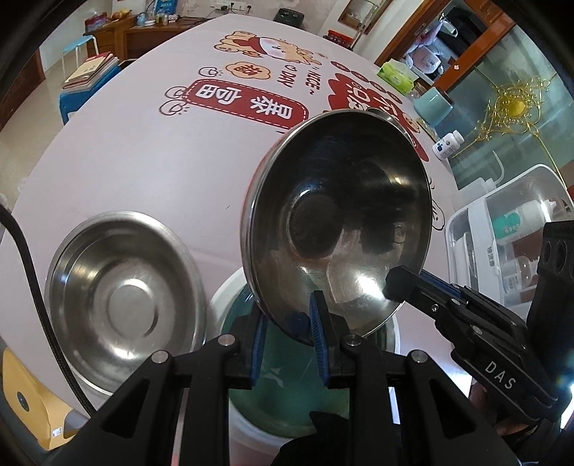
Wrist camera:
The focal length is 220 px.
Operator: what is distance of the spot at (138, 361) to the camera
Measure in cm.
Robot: About 15 centimetres from the camera.
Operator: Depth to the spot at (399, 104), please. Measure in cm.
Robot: Close to 52 centimetres.
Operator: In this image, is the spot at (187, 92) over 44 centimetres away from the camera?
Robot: Nope.
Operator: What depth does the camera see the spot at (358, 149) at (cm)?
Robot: The camera is 12 centimetres from the spot at (358, 149).
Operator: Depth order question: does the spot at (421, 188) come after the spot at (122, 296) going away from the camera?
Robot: Nope.
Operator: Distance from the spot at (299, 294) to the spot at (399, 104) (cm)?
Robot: Approximately 71 centimetres.
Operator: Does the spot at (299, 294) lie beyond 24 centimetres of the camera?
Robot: Nope.
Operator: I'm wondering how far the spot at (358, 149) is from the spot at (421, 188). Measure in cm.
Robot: Somewhere around 5 centimetres.
